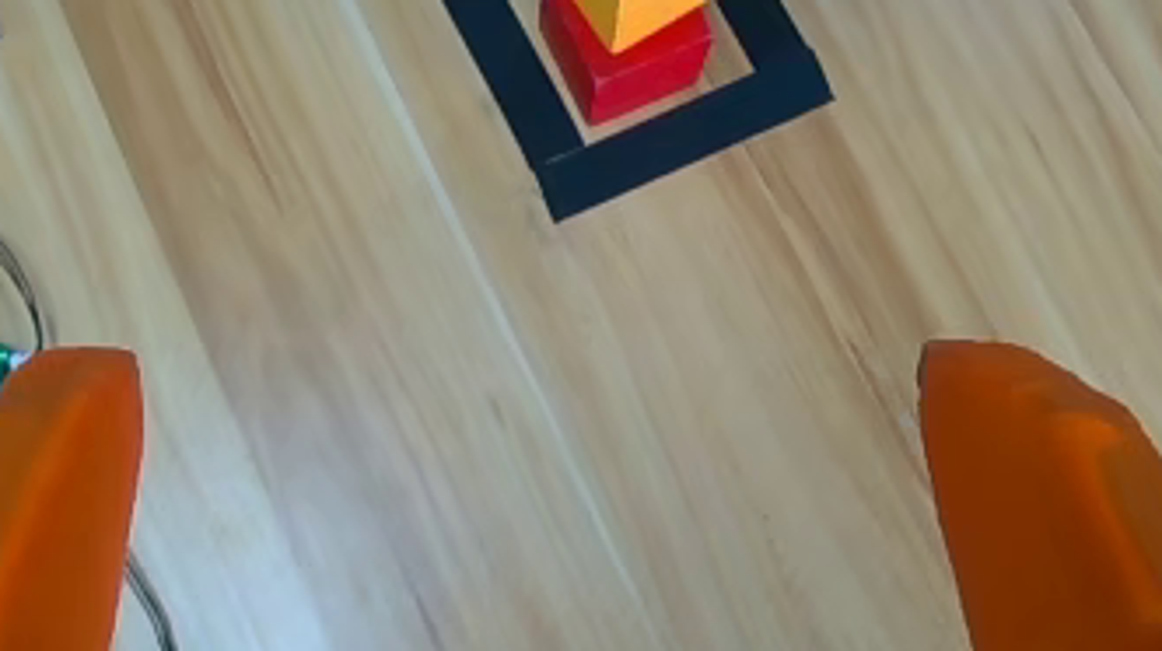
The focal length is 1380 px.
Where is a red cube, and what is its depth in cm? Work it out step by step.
Pixel: (614, 85)
Edge pixels: (546, 43), (696, 80)
Size in the image = √((696 - 546)² + (80 - 43)²) = 154 px
Physical size ≈ 5.0 cm
Depth = focal length · physical size / size in the image = 1380 · 5.0 / 154 = 44.8 cm
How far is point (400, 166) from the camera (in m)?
0.453
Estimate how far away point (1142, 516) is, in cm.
10.9
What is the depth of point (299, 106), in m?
0.458
